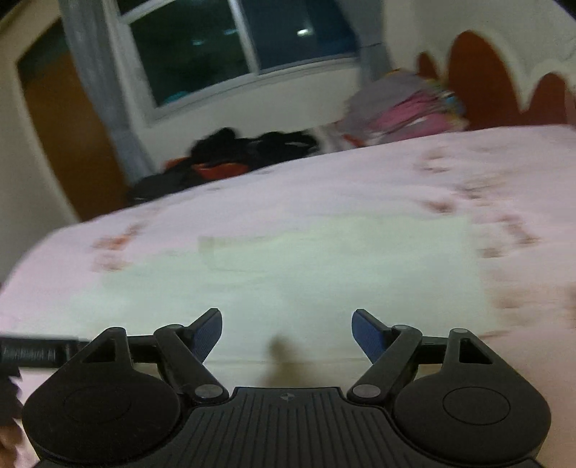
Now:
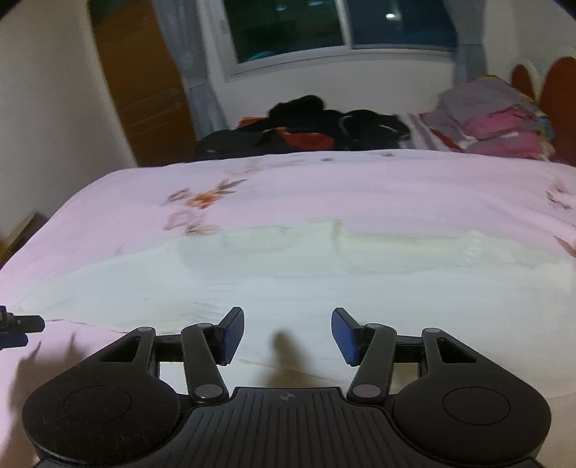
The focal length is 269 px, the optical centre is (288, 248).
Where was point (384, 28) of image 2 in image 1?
[289, 48]
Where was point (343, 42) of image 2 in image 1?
[249, 70]
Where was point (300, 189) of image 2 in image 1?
[186, 219]
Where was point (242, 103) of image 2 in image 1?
[165, 146]
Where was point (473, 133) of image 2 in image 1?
[380, 128]
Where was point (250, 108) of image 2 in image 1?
[172, 150]
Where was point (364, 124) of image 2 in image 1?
[277, 145]
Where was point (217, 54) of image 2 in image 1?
[137, 102]
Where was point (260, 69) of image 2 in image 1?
[177, 110]
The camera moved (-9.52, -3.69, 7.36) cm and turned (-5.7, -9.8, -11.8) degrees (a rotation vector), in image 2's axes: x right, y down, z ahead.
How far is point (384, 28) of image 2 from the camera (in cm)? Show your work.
In image 1: (289, 48)
Lens distortion: too large to triangulate
Estimated depth ≈ 123.3 cm
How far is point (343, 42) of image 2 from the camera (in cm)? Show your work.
In image 1: (249, 70)
Lens distortion: too large to triangulate
Estimated depth ≈ 137.2 cm
